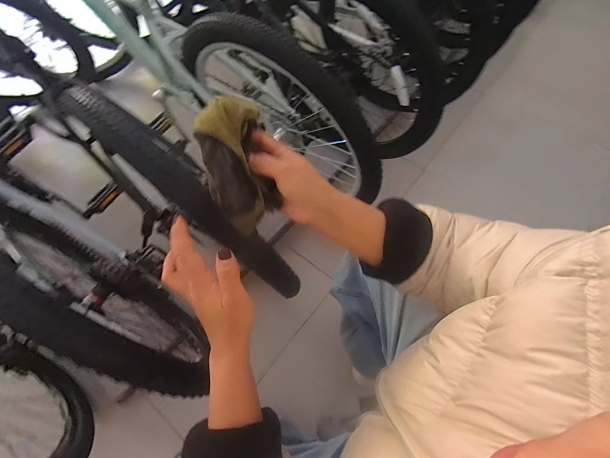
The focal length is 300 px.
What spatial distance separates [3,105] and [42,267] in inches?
27.67

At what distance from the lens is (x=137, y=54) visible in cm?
86.3

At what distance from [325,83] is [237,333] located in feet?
1.488

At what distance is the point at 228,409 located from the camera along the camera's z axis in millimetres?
322

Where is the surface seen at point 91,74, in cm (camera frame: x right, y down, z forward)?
(-81.6, -59.1, 116.4)

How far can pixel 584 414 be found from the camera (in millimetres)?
174

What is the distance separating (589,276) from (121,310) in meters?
0.750

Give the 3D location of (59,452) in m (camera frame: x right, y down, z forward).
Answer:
(-0.507, 0.460, 0.627)

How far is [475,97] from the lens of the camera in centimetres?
152.3

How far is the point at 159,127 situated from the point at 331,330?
83.8 cm

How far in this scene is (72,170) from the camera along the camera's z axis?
1148 millimetres

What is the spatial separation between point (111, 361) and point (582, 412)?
1.450ft

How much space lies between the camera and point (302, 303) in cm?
90.8

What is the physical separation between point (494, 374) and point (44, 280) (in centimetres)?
80.1

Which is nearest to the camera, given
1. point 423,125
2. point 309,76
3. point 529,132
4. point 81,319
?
point 81,319

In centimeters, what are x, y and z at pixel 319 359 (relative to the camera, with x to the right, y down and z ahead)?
(4.3, 38.1, 88.6)

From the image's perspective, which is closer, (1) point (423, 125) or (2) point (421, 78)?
(2) point (421, 78)

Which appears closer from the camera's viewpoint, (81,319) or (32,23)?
(81,319)

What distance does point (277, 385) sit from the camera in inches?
33.66

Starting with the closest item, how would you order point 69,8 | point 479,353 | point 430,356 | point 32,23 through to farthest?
point 479,353
point 430,356
point 32,23
point 69,8

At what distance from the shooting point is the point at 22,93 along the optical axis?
1.040m

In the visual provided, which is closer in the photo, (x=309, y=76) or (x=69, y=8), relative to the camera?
(x=309, y=76)

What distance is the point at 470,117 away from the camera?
160.5 cm
